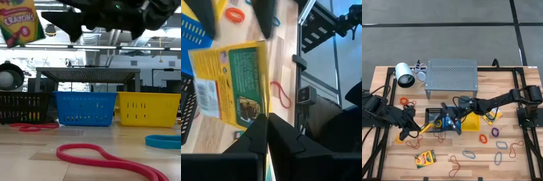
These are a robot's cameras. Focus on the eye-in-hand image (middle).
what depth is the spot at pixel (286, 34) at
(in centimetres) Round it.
I'd estimate 55 cm.
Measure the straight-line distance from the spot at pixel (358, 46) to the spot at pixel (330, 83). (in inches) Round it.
Somewhere around 58 in.
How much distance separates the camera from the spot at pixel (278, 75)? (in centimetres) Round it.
Depth: 46 cm.
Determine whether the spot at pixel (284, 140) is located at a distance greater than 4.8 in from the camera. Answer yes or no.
no
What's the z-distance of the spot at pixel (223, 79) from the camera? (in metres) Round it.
Approximately 0.13 m.
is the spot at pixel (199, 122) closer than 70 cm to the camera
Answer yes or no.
yes
